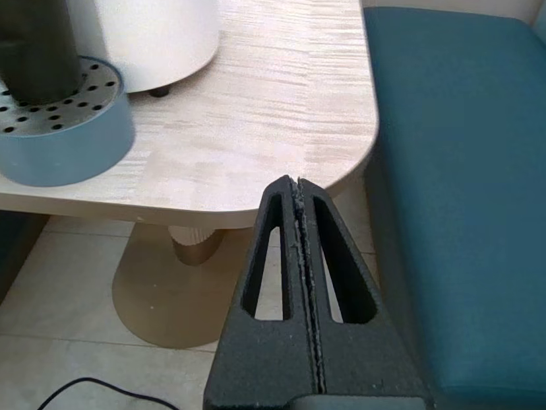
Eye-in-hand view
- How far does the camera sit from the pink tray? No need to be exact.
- I can't spot any pink tray.
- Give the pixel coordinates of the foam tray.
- I can't tell, because I don't see any foam tray.
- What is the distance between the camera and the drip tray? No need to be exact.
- 30 cm
